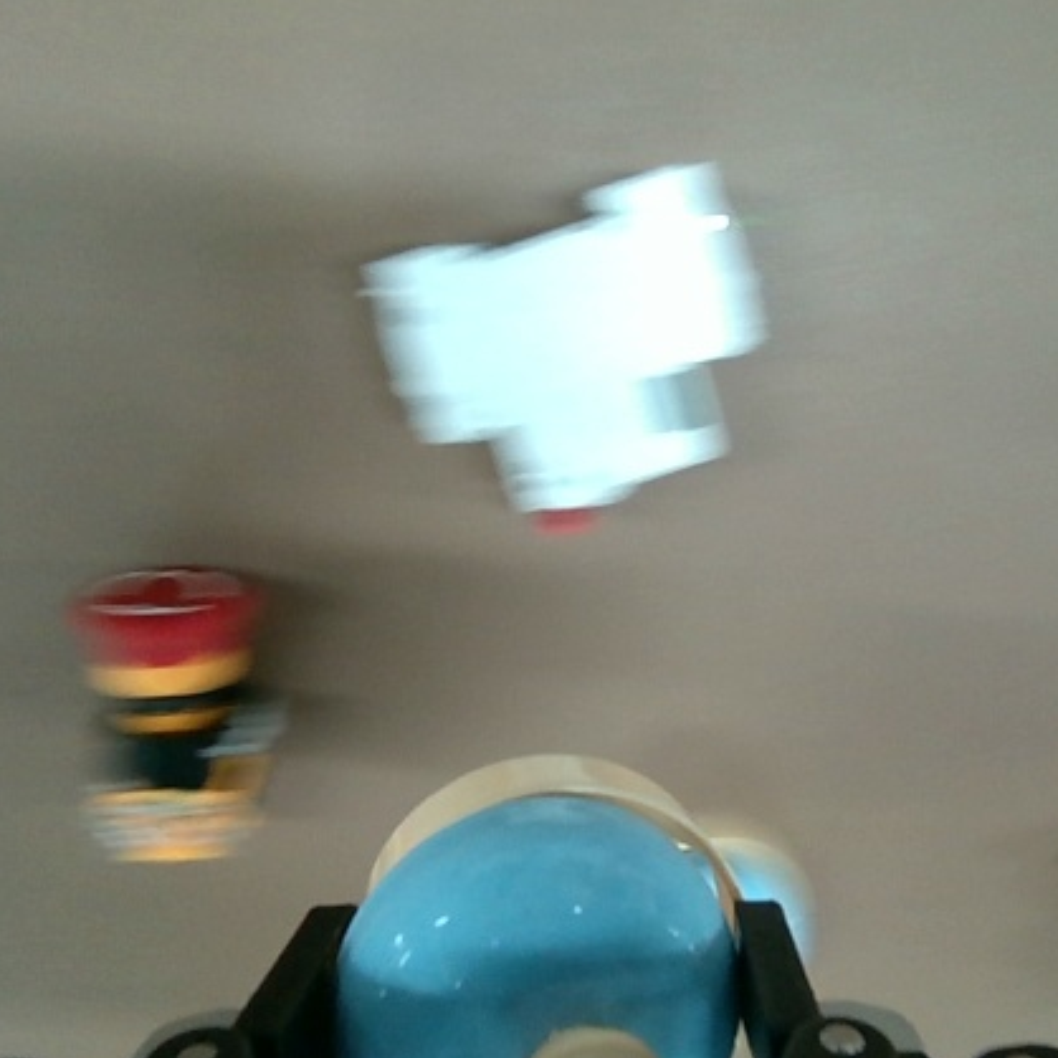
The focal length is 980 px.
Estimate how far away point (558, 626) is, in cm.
28.6
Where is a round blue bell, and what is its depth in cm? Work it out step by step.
Location: (532, 983)
Endpoints: (337, 973), (737, 973)
Apparent span = 737 - 337 = 400 px
Real span ≈ 5.5 cm
Distance from the camera = focal length · real span / apparent span = 980 · 5.5 / 400 = 13.5 cm
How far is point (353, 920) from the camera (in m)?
0.142
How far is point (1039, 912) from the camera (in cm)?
33.5
